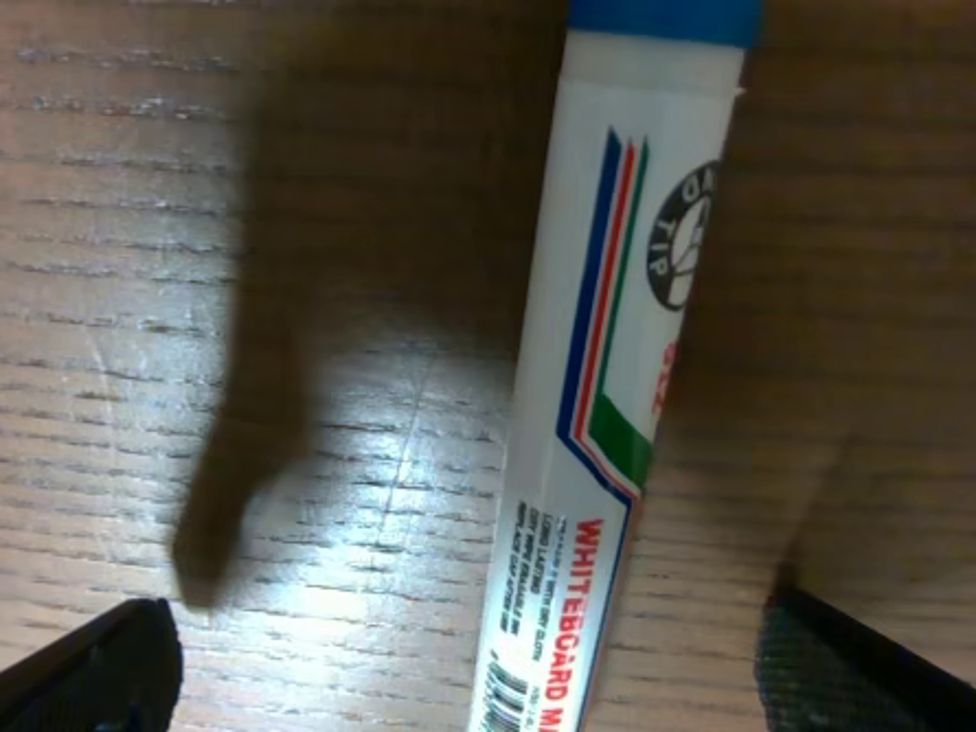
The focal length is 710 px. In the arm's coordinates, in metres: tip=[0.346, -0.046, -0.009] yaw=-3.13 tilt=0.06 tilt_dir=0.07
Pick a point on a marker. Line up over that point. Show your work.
Marker: at (654, 51)
Spot straight below the gripper: (463, 652)
Offset right in the picture ~ 0.016 m
Offset up in the picture ~ 0.072 m
Picture right, in the arm's axes = (cos(yaw), sin(yaw)) = (cos(-3.13), sin(-3.13)) = (-1.000, -0.012)
Picture up, in the arm's axes = (-sin(yaw), cos(yaw)) = (0.012, -1.000)
Move = offset right * picture right + offset up * picture up = 0.016 * (-1.000, -0.012) + 0.072 * (0.012, -1.000) = (-0.015, -0.072) m
Target = tip + move = (0.346, -0.046) + (-0.015, -0.072) = (0.331, -0.118) m
Distance to move = sqrt((-0.015)**2 + (-0.072)**2) = 0.074 m
Lined up already (within 0.02 m)? 0.074 >= 0.02, so no
